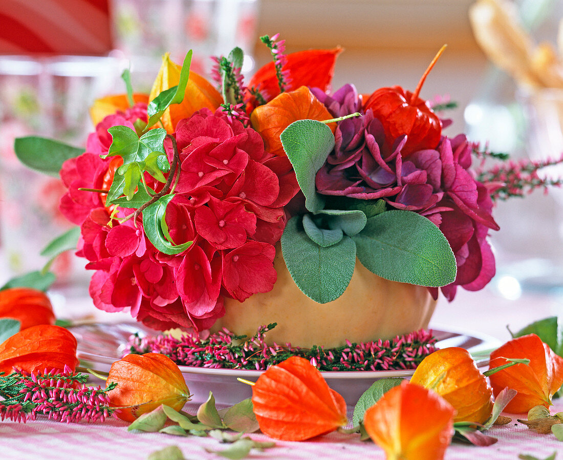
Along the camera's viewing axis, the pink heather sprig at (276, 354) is 51 cm out.
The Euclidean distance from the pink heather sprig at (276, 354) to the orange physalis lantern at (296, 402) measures 7 cm.
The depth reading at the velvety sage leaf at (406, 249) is 50 cm.
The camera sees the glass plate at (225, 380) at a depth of 50 cm.
